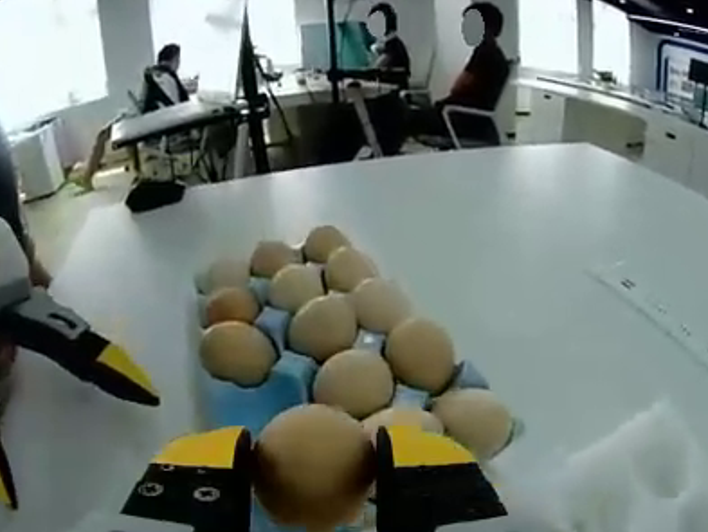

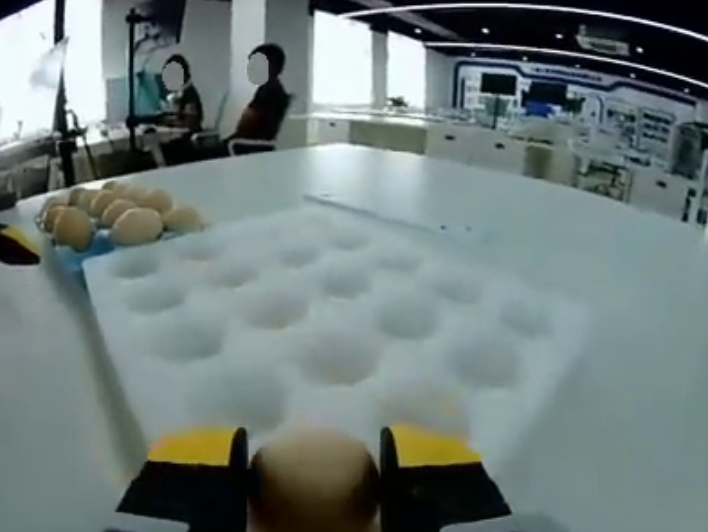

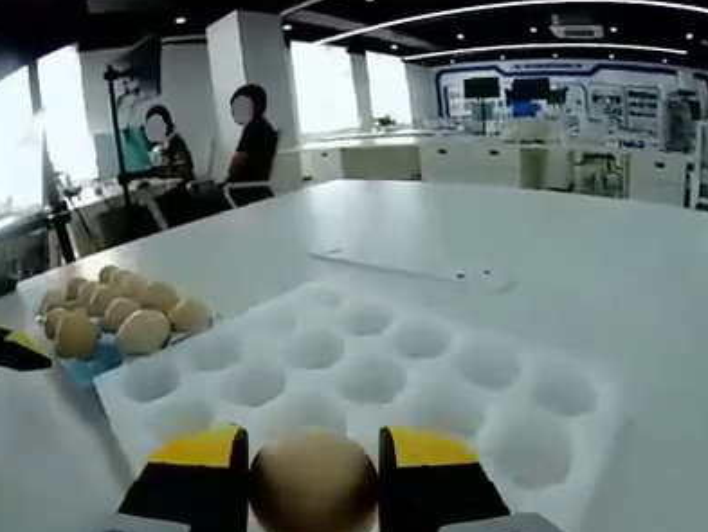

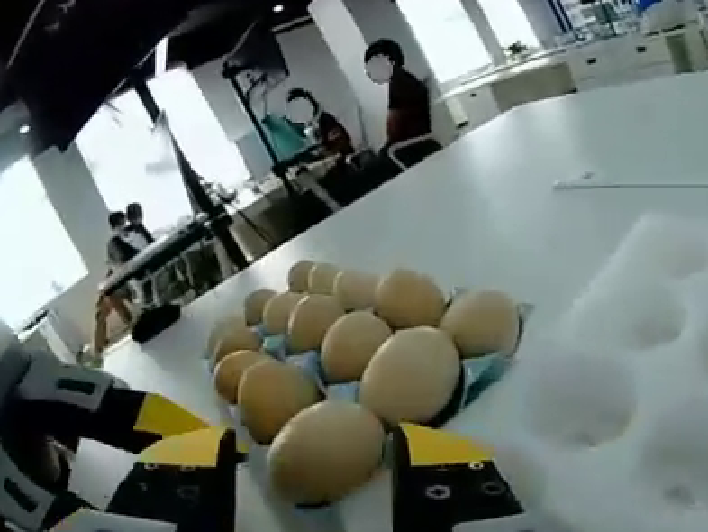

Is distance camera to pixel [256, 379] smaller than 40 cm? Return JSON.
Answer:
{"estimate": true}
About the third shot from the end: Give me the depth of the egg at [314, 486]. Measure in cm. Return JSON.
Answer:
{"estimate_cm": 9.0}
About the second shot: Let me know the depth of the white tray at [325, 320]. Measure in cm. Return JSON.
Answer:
{"estimate_cm": 20.6}
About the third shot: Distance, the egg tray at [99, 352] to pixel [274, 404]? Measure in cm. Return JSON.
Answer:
{"estimate_cm": 17.9}
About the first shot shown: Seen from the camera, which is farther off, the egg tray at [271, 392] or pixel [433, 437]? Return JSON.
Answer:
{"estimate": "egg tray at [271, 392]"}
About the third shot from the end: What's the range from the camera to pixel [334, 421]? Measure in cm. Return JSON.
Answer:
{"estimate_cm": 13.9}
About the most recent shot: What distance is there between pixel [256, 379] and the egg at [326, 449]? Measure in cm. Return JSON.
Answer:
{"estimate_cm": 6.9}
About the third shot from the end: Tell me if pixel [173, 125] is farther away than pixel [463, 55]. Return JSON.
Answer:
{"estimate": false}
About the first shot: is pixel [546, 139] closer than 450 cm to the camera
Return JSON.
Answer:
{"estimate": true}
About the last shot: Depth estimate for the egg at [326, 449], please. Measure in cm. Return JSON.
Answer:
{"estimate_cm": 13.3}
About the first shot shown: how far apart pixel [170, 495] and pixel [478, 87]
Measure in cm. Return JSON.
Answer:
{"estimate_cm": 213.3}
